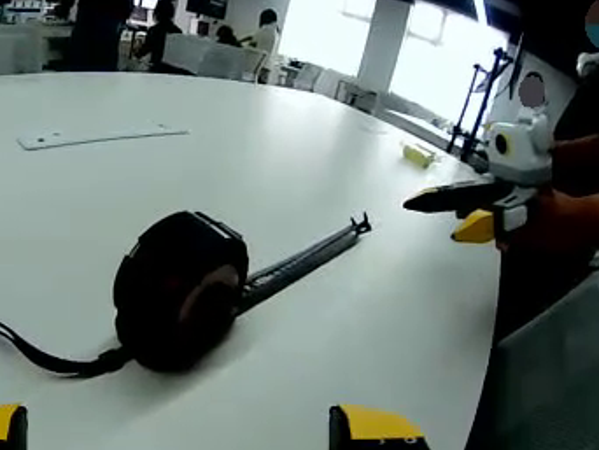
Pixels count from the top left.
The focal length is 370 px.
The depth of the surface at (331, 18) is 5612 mm.
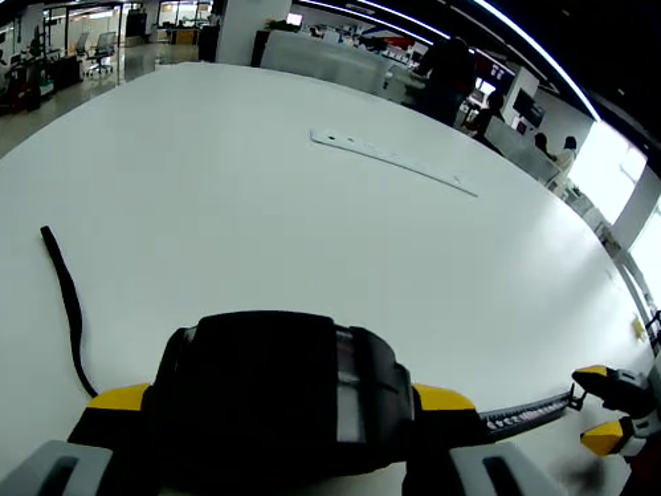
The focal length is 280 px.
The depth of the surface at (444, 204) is 347 mm.
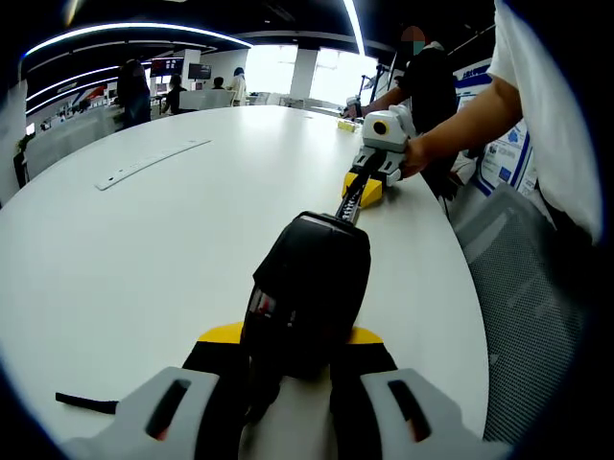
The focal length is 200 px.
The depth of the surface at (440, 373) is 105 mm.
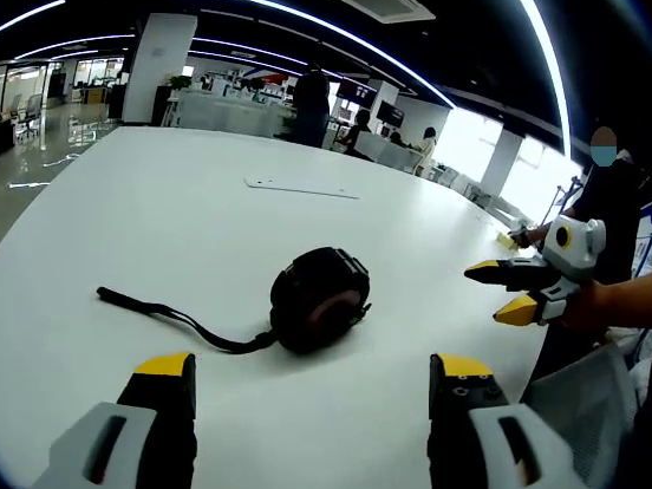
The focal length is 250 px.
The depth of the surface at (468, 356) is 259 mm.
